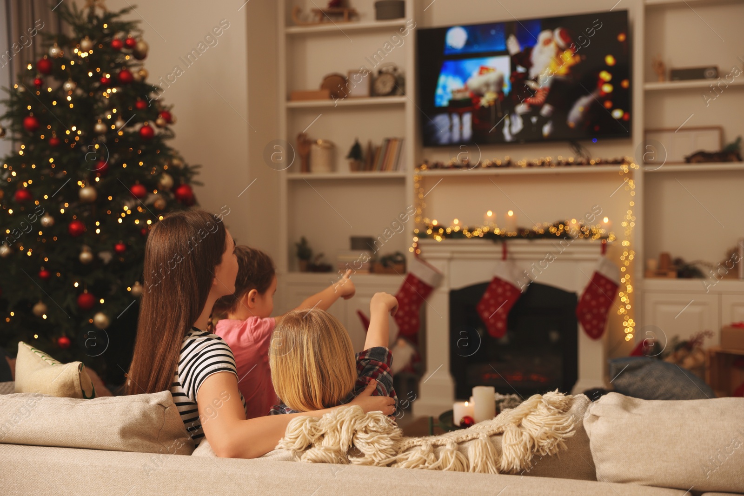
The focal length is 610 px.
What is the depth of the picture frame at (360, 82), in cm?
422.3
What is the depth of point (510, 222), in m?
3.783
